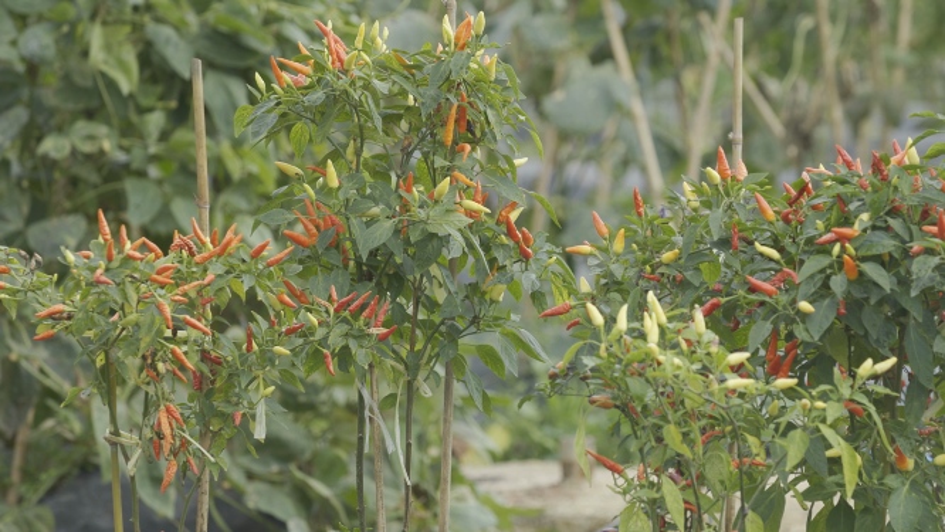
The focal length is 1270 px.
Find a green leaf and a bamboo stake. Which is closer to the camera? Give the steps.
Green leaf: at (844, 457), depth ≈ 142.9 cm
Bamboo stake: at (737, 91), depth ≈ 185.4 cm
Depths: 142.9 < 185.4
Closer to the camera: green leaf
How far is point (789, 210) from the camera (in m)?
1.593
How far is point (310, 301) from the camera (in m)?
1.639
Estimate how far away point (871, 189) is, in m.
1.556
